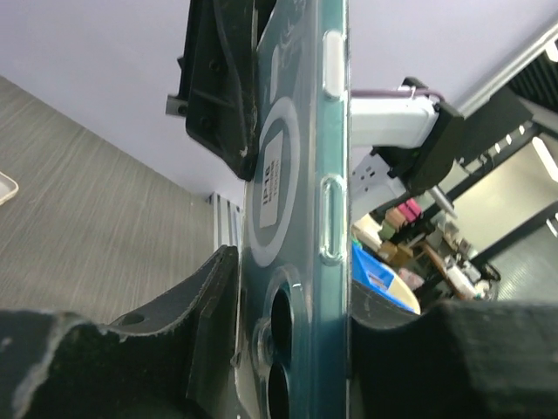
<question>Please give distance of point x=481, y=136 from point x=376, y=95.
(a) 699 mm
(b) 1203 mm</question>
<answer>(a)</answer>
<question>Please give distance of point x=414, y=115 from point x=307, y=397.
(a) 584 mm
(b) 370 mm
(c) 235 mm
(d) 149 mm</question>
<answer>(b)</answer>
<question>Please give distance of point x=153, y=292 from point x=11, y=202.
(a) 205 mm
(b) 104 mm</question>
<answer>(a)</answer>
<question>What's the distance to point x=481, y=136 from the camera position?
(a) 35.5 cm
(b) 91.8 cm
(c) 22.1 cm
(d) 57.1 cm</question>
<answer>(b)</answer>
